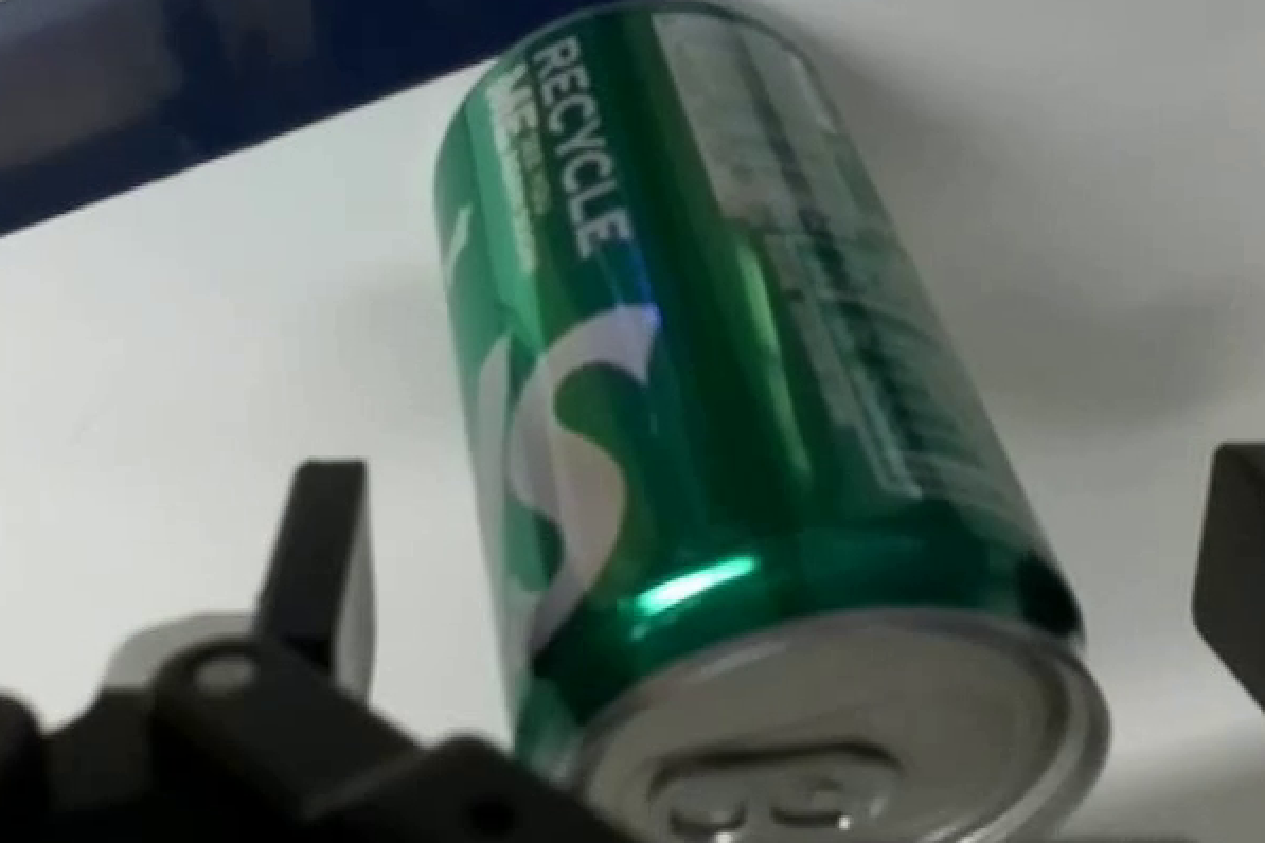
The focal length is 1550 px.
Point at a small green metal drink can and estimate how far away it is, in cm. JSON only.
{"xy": [736, 378], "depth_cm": 15.3}
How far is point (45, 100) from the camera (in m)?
0.241
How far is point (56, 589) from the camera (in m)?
0.259
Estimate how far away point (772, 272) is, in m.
0.164
